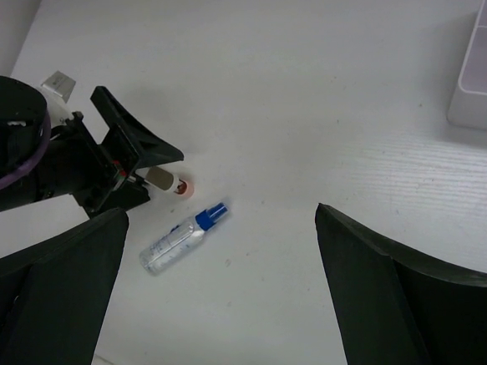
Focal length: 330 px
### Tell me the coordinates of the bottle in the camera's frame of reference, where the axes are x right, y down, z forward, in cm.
-6.0, 8.2, 39.7

